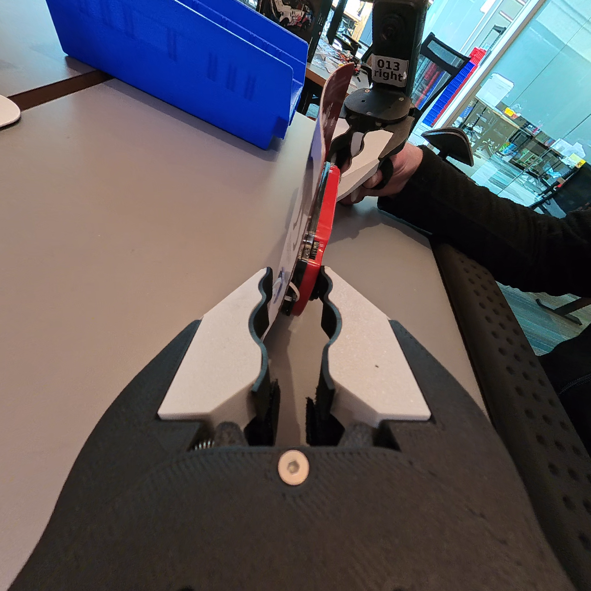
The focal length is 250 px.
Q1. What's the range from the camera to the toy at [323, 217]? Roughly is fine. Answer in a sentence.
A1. Relative to the camera, the toy at [323, 217] sits at a depth of 16 cm.

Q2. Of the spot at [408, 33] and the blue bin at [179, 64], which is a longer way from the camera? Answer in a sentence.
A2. Between the spot at [408, 33] and the blue bin at [179, 64], the object deeper in the scene is the blue bin at [179, 64].

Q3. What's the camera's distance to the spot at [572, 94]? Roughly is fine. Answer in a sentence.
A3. Along the camera's viewing axis, the spot at [572, 94] is 279 cm out.

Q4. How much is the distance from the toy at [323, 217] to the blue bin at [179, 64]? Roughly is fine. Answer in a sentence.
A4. distance from the toy at [323, 217] to the blue bin at [179, 64] is roughly 31 cm

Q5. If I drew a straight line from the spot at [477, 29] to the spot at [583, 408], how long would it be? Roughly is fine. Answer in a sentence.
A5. The distance of the spot at [477, 29] from the spot at [583, 408] is about 556 cm.

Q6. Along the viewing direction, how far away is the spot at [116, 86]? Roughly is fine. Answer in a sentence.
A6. The estimated depth of the spot at [116, 86] from the camera is 31 cm.

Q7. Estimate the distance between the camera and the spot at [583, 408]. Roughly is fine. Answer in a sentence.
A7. The spot at [583, 408] sits 26 cm from the camera.

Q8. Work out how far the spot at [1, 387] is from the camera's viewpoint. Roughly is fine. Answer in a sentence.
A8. The spot at [1, 387] appears at a camera distance of 12 cm.

